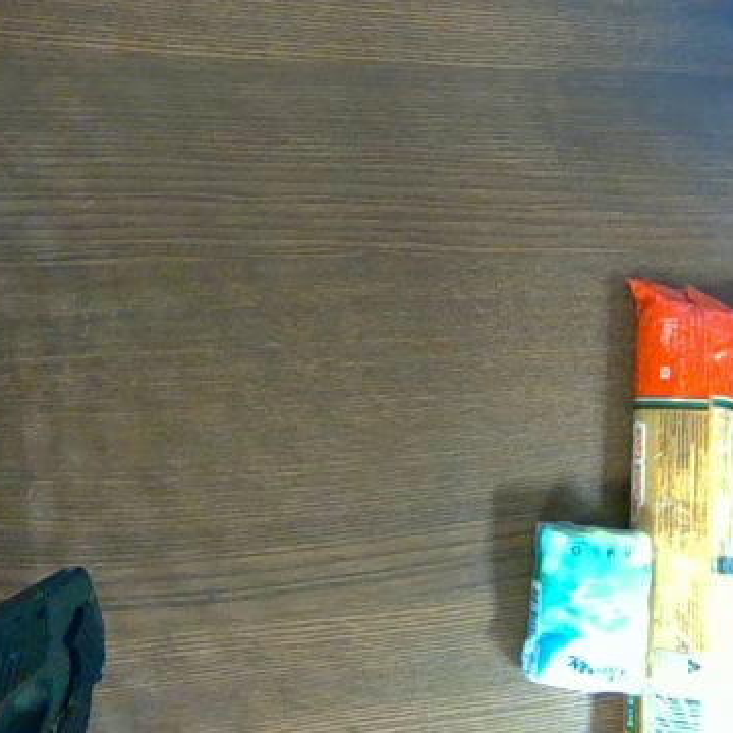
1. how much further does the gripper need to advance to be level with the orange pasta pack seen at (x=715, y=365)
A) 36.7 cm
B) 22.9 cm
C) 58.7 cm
B) 22.9 cm
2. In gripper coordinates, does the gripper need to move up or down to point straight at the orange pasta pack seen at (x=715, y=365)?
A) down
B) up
A) down
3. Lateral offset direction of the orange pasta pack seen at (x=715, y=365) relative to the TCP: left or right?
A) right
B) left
A) right
